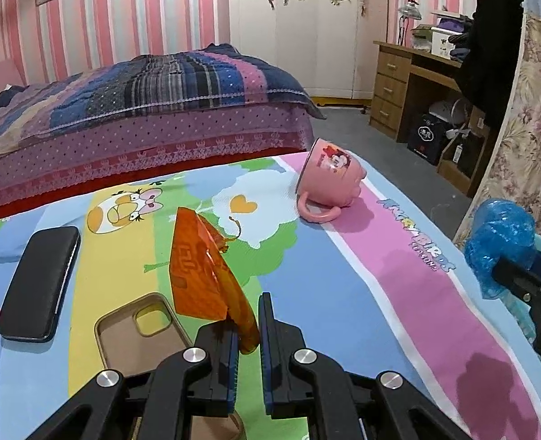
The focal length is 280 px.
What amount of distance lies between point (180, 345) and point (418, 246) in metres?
0.277

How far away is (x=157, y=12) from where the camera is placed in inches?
78.65

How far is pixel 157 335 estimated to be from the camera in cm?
20.5

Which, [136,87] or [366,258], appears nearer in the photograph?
[366,258]

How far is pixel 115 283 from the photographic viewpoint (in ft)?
0.803

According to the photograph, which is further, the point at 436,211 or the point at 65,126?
the point at 436,211

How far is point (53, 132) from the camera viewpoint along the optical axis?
76.7cm

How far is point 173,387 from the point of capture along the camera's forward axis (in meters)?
0.057

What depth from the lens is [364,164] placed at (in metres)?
0.459

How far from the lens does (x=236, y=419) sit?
154 millimetres

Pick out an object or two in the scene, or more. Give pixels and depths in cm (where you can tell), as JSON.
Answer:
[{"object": "pink mug", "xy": [327, 179], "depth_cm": 31.7}, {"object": "cartoon-print table cover", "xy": [339, 299], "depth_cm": 24.5}, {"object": "orange snack wrapper", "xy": [204, 272]}, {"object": "brown phone case", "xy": [140, 334], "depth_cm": 20.4}, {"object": "black case", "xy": [39, 283], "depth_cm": 21.3}]

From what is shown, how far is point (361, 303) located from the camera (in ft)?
0.793

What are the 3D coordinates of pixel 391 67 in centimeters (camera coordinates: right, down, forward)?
(92.7, -114.3, 172.5)

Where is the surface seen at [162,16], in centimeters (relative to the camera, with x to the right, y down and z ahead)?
(-100.0, -201.7, 204.9)

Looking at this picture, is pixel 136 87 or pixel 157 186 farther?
pixel 136 87

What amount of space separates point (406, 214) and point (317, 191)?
13.6cm

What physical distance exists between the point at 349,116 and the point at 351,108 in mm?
295

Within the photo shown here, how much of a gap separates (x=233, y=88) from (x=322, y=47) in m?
1.753
